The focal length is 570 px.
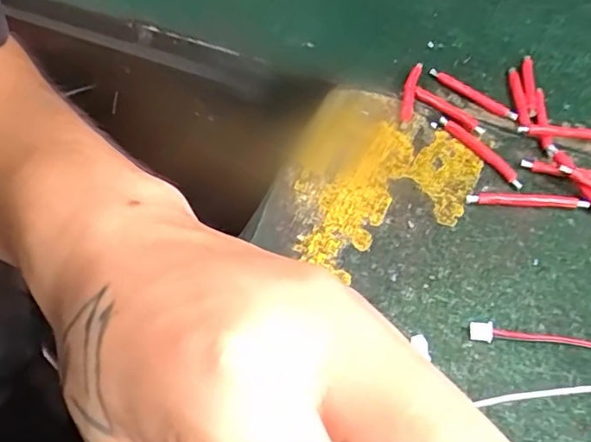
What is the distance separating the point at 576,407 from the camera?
0.736ft

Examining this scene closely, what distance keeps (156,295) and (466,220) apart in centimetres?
19.8

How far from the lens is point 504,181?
29.8 cm

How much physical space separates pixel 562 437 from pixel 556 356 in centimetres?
3.3

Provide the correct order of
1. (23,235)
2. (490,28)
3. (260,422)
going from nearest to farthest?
(260,422)
(23,235)
(490,28)

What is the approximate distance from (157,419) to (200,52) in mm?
332

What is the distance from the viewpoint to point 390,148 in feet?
1.017

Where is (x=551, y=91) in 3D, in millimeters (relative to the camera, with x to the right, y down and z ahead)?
(155, -79, 348)

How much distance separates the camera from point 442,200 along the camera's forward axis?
0.288 meters

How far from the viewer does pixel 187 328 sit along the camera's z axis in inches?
4.27

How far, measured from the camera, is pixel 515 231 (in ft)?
0.916

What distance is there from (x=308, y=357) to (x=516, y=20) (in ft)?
1.198

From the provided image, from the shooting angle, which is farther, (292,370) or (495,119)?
(495,119)

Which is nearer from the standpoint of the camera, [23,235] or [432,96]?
[23,235]

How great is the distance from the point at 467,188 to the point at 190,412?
227mm

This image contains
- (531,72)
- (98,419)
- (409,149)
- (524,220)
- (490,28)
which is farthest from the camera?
(490,28)

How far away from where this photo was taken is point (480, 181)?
0.978ft

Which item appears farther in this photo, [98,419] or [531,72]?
[531,72]

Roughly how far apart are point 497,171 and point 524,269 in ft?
0.201

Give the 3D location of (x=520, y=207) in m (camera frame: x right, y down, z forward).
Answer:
(0.112, -0.007, 0.286)

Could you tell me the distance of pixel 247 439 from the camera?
101 mm

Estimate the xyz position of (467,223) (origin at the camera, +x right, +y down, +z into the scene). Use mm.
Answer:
(85, 1, 282)

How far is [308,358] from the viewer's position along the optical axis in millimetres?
112
